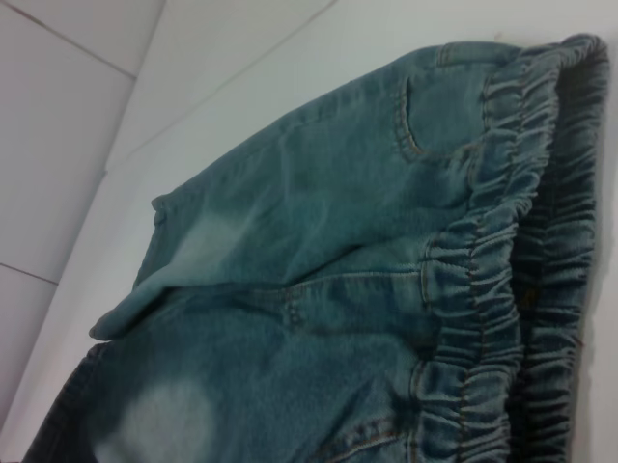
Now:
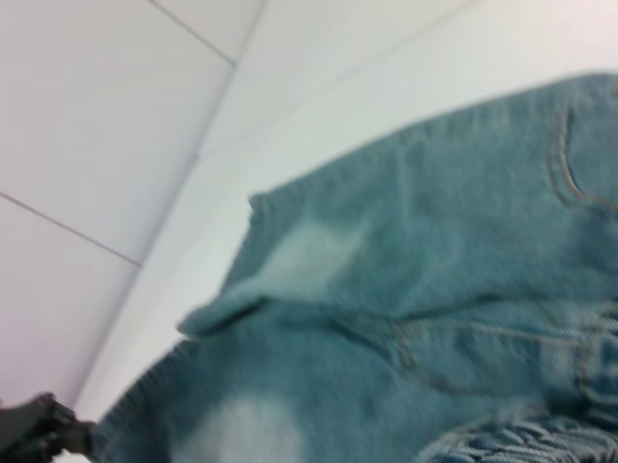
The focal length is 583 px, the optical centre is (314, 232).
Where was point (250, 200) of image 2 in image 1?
[154, 205]
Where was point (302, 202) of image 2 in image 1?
[202, 197]
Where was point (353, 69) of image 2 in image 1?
[242, 71]
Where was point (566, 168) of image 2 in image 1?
[407, 132]
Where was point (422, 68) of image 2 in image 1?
[299, 63]
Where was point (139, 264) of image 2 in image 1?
[55, 282]
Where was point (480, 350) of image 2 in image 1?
[348, 295]
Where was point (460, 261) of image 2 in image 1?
[329, 223]
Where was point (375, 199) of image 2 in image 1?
[263, 183]
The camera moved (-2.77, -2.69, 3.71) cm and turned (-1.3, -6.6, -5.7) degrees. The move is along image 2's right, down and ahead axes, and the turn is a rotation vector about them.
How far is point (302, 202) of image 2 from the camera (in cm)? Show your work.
Match in image 1: (202, 197)
Lens distortion: small
With the camera's turn undone = (202, 197) rotated by (1.3, 6.6, 5.7) degrees = (275, 177)
Parallax in x = 275 - 302 = -27 px
Pixels from centre = 275 - 314 = -39 px
Depth = (focal length * move right - pixels from centre * move ahead) / parallax = (583 * (-2.77) - (-39) * 3.71) / (-27) = (-1614.91 - (-144.69)) / (-27) = -1470.22 / (-27) = 54.5 cm
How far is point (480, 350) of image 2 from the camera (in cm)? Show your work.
Match in image 1: (348, 295)
Lens distortion: small
With the camera's turn undone = (348, 295) rotated by (1.3, 6.6, 5.7) degrees = (410, 289)
Parallax in x = 410 - 480 = -70 px
Pixels from centre = 410 - 314 = 96 px
Depth = (focal length * move right - pixels from centre * move ahead) / parallax = (583 * (-2.77) - 96 * 3.71) / (-70) = (-1614.91 - 356.16) / (-70) = -1971.07 / (-70) = 28.2 cm
